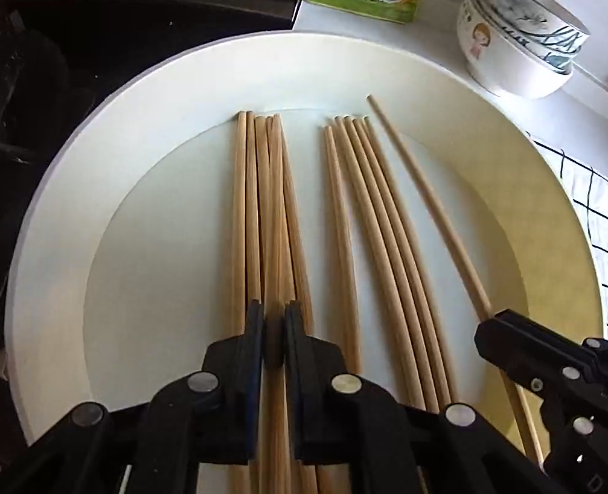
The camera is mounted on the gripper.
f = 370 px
Question: What's the z-distance of the point at [476, 327] from the camera? Measure in inches.
Answer: 8.0 inches

Question: Which one is farther, camera-wise: the point at [300, 482] or the point at [255, 224]?
Answer: The point at [255, 224]

Question: How far from the camera would you say the point at [174, 146] is? Measure in inches.
Answer: 7.9 inches

Question: How far does the camera sit from the point at [441, 352]? Measure in inches.
Answer: 7.5 inches

